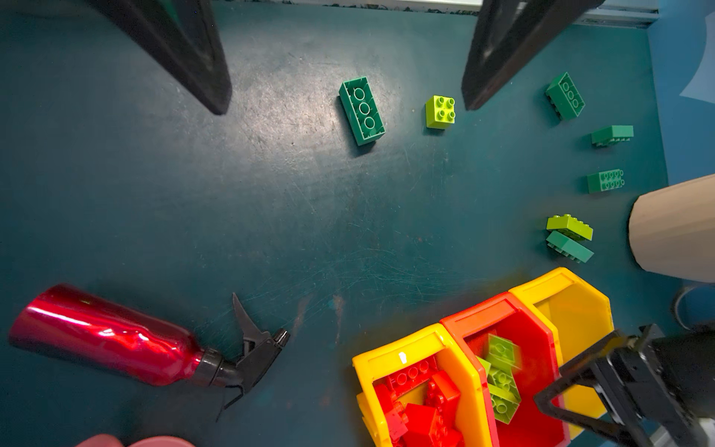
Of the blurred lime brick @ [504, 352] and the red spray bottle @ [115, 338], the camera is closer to the red spray bottle.
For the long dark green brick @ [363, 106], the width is 0.038 meters.
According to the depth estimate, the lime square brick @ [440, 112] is 0.328 meters from the camera.
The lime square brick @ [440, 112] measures 0.037 meters across.
